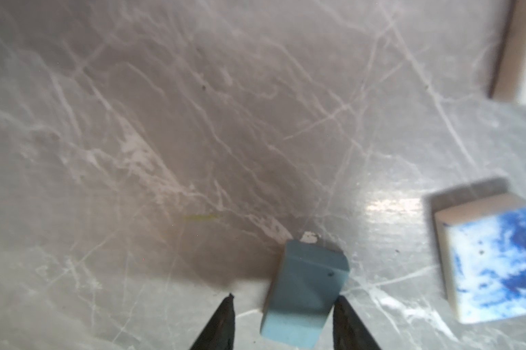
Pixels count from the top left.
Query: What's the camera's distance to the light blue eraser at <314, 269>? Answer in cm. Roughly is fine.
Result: 8cm
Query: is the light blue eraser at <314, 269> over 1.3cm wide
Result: yes
